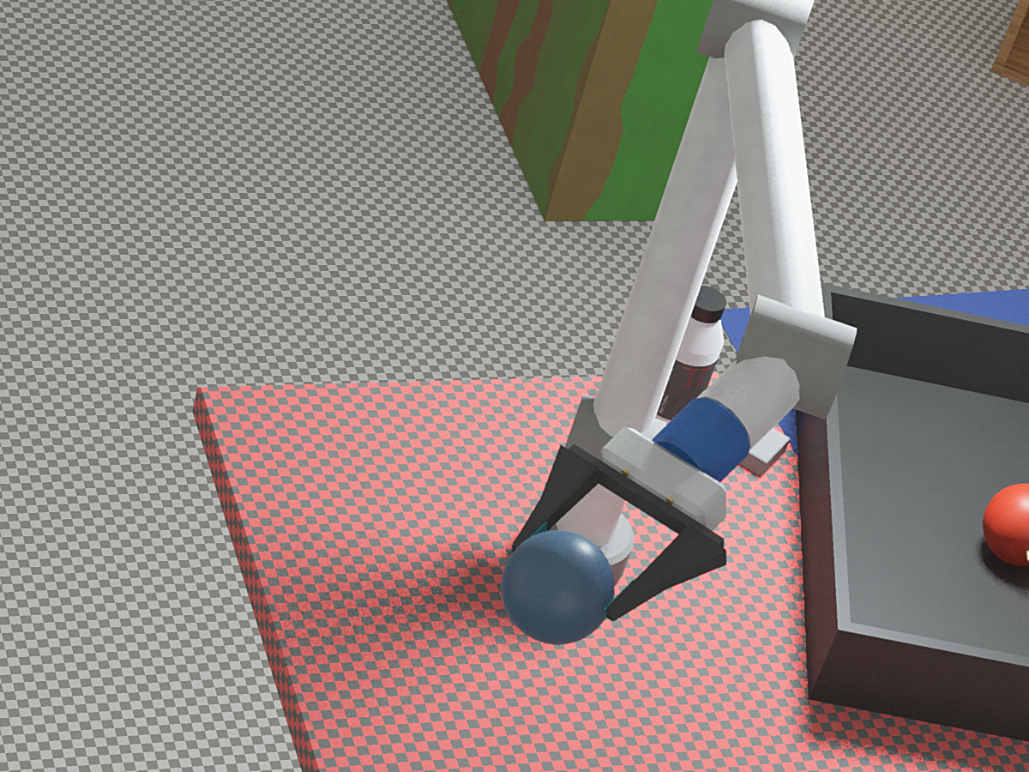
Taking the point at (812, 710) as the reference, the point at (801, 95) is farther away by 2.0 m.
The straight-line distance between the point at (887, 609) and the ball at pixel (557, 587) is 0.6 m.
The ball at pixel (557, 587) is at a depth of 1.8 m.
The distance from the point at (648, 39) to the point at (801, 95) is 0.6 m.
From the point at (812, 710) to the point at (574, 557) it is 0.5 m.
